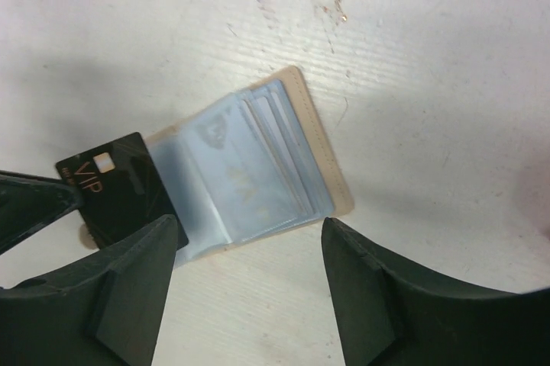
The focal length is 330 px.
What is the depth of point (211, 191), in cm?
24.1
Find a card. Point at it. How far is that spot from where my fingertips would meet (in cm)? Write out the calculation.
Where the fingertips would meet: pixel (248, 223), depth: about 14.9 cm
Card: pixel (112, 171), depth: about 20.8 cm
Ahead = object depth - fingertip depth = 20.8 - 14.9 = 5.9 cm
Right of the fingertips: about -8.6 cm
Down from the fingertips: about -2.5 cm
Distance = sqrt(ahead^2 + right^2 + down^2) = sqrt(5.9^2 + (-8.6)^2 + (-2.5)^2) = 10.7 cm
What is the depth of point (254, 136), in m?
0.222
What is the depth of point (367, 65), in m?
0.202
